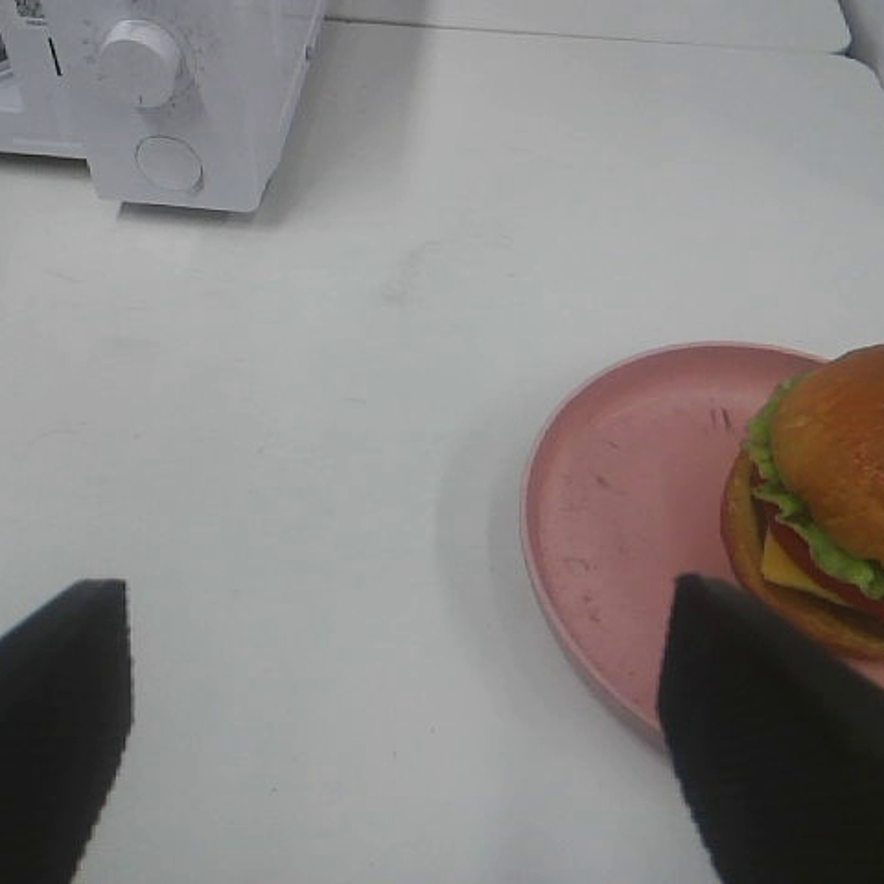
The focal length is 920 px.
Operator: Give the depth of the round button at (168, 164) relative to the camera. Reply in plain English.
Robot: It's roughly 19.9 inches from the lens.
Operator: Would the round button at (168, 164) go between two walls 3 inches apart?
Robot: yes
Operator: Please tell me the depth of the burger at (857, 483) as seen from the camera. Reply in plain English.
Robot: 12.0 inches or so.
